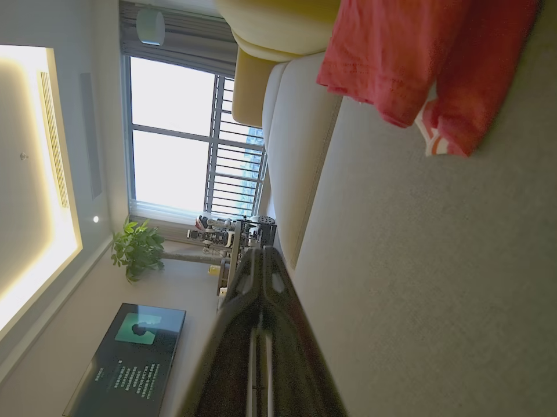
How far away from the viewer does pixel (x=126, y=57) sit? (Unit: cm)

351.8

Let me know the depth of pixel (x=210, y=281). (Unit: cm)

371.3

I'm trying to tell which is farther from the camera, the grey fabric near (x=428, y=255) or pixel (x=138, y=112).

pixel (x=138, y=112)

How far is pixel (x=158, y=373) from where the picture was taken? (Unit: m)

2.447

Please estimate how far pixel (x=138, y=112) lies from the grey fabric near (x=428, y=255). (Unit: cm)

449.8

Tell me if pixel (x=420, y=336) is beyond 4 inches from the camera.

Yes.

